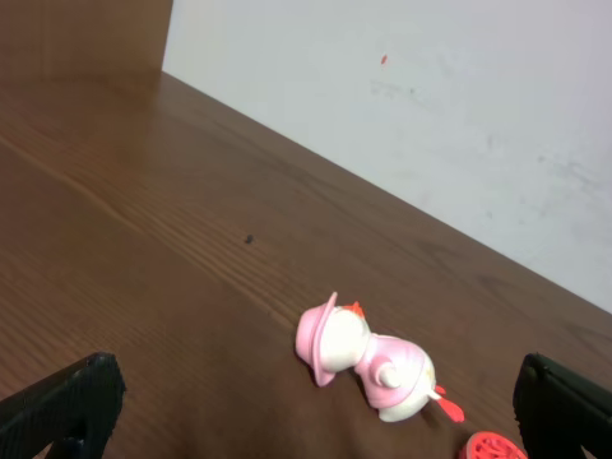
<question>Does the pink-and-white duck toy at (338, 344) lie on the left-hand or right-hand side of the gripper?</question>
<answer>Right</answer>
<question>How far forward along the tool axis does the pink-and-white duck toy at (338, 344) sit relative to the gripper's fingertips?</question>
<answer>15.2 cm</answer>
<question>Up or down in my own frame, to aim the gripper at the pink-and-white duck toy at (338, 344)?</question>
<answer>Down</answer>
